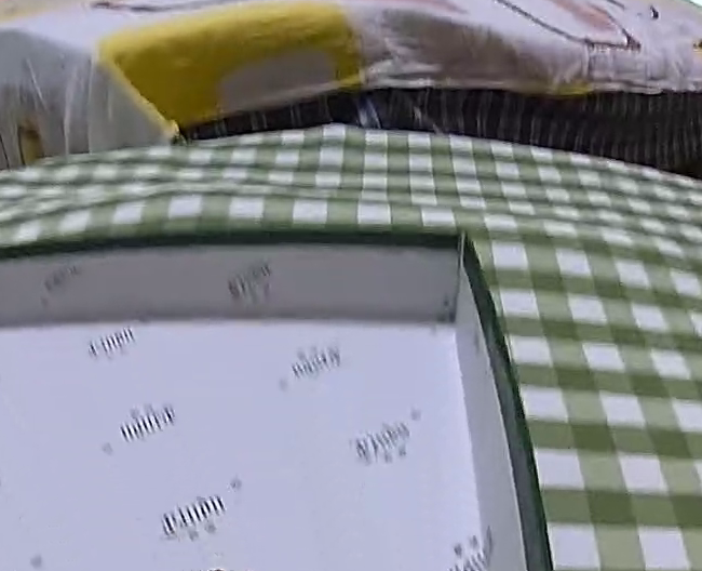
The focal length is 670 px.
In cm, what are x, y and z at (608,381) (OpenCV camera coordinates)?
(9.2, 2.9, 22.2)

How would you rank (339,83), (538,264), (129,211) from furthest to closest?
1. (339,83)
2. (129,211)
3. (538,264)

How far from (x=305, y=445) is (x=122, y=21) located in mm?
475

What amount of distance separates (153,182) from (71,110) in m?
0.146

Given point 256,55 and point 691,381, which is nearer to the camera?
point 691,381

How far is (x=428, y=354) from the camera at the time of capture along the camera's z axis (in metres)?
0.226

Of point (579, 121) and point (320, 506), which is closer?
point (320, 506)

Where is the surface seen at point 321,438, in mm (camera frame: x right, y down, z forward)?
(-9, 45, 191)

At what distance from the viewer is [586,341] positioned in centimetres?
24.2

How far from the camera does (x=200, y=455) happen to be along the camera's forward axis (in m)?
0.184

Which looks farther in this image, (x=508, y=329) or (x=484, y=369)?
(x=508, y=329)

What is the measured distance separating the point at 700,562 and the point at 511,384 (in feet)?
0.253

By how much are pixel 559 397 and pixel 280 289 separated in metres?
0.105

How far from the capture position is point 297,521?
0.539ft

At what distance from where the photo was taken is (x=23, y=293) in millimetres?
240

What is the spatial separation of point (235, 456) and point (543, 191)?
0.969 feet

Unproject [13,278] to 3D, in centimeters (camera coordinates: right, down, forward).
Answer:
(-13.0, -0.9, 23.8)

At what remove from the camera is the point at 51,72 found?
517 millimetres

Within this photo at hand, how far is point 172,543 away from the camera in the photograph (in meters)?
0.158

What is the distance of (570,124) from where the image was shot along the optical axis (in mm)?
781

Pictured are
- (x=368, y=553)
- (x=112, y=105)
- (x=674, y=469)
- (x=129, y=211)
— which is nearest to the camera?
(x=368, y=553)

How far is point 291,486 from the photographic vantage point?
0.175 m

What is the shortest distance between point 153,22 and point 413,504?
1.526 ft
